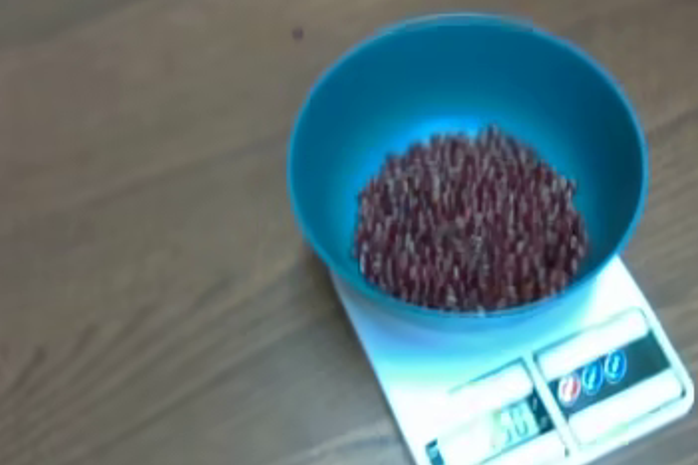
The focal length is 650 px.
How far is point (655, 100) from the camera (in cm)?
44.1
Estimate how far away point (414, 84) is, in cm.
35.4
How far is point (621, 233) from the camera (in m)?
0.291
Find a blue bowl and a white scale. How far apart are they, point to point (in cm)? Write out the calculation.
Blue bowl: pixel (458, 74), depth ≈ 35.4 cm
White scale: pixel (523, 396), depth ≈ 34.4 cm
Difference across the image ≈ 17.9 cm
Depth difference = 35.4 − 34.4 = 1.0 cm
Distance = √(difference across the image² + depth difference²) = √(17.9² + 1.0²) = 17.9 cm
